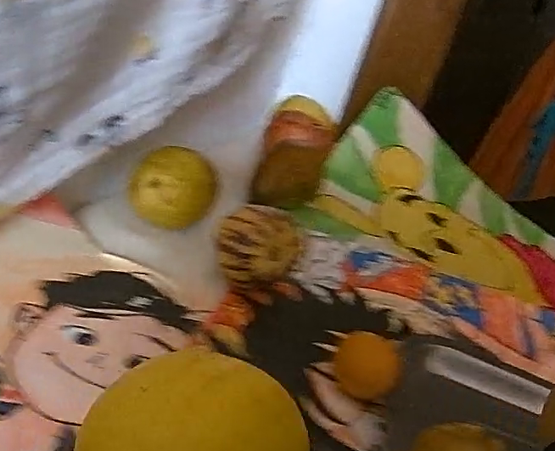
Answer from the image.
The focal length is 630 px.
- I'd like to know which is nearer the camera: point (275, 283) or point (507, 423).
- Point (507, 423)
- Need depth of point (443, 191) from the camera. (in inches)
- 24.6 in
- Point to a small orange fruit.
- (365, 363)
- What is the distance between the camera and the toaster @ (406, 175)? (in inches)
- The camera can't see the toaster from here.
